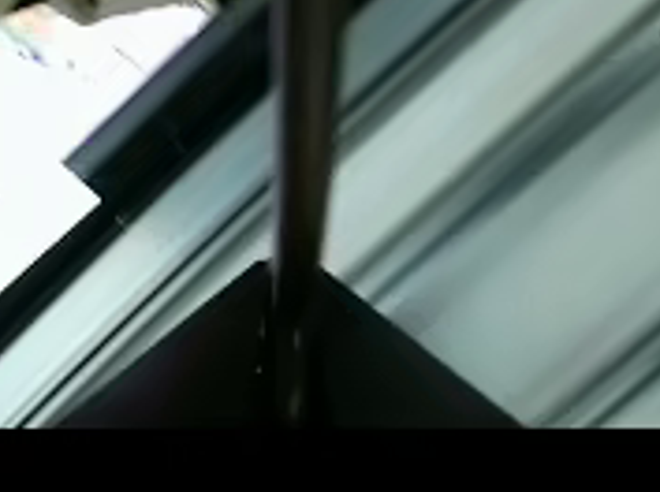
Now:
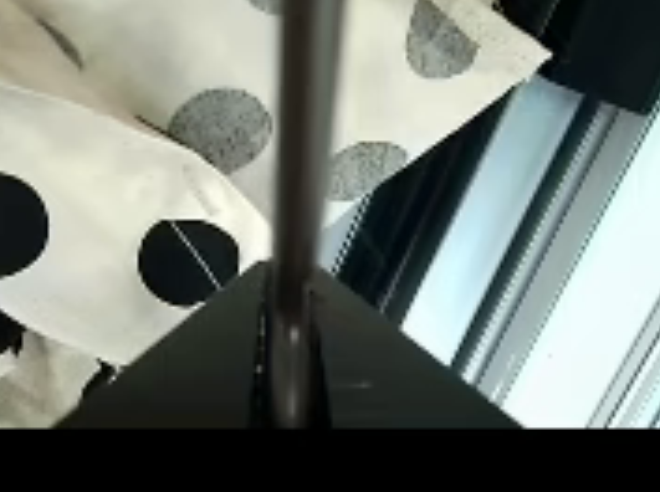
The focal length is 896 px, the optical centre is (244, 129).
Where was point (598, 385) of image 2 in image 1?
[451, 154]
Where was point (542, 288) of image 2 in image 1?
[437, 45]
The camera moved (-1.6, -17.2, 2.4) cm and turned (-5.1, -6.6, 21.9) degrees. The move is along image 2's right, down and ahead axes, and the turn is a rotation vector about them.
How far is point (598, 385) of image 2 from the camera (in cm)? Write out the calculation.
In image 1: (451, 154)
Lens distortion: small
With the camera's turn undone = (451, 154) rotated by (5.1, 6.6, -21.9) degrees = (541, -27)
Shift in y = -27 - 385 = -412 px
Pixels from centre = -27 - 129 = -156 px
Depth = (focal length * move down - pixels from centre * move ahead) / shift = (896 * (-17.2) - (-156) * 2.4) / (-412) = (-15411.2 - (-374.4)) / (-412) = -15036.8 / (-412) = 36.5 cm
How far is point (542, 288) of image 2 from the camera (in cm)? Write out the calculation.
In image 1: (437, 45)
Lens distortion: small
With the camera's turn undone = (437, 45) rotated by (5.1, 6.6, -21.9) degrees = (486, -128)
Shift in y = -128 - 288 = -416 px
Pixels from centre = -128 - 129 = -257 px
Depth = (focal length * move down - pixels from centre * move ahead) / shift = (896 * (-17.2) - (-257) * 2.4) / (-416) = (-15411.2 - (-616.8)) / (-416) = -14794.4 / (-416) = 35.6 cm
